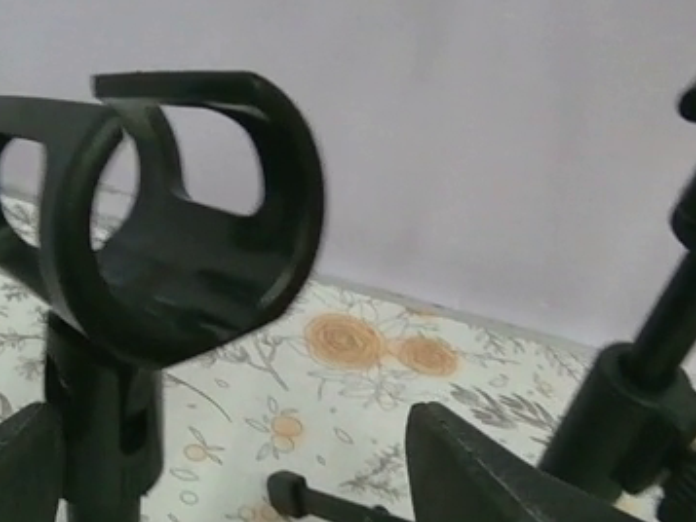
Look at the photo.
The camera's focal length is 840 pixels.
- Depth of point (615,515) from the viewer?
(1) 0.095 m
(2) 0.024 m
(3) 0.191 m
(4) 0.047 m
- (1)
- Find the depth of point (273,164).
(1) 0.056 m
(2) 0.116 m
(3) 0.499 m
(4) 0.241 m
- (2)
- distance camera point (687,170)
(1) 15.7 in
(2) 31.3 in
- (1)
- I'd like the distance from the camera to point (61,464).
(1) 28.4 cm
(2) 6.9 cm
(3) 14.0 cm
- (3)
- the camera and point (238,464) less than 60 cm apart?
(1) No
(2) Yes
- (2)
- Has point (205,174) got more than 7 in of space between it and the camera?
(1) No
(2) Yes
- (2)
